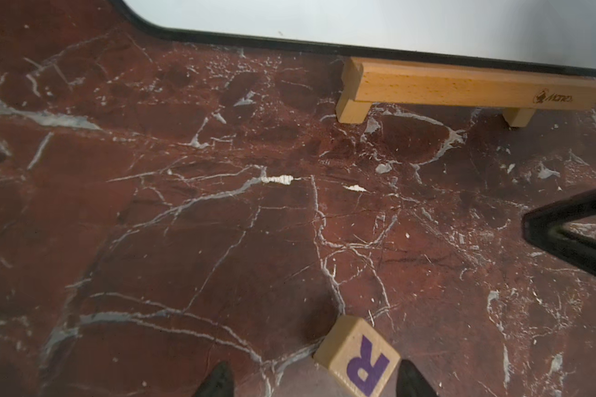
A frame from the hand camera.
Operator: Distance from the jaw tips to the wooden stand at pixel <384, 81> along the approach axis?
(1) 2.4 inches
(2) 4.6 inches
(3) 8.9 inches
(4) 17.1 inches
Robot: 2
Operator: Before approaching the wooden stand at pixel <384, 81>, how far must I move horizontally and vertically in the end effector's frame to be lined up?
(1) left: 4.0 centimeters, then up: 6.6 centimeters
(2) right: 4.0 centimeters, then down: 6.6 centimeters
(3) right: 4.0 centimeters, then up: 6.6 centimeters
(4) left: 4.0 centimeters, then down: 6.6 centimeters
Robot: 3
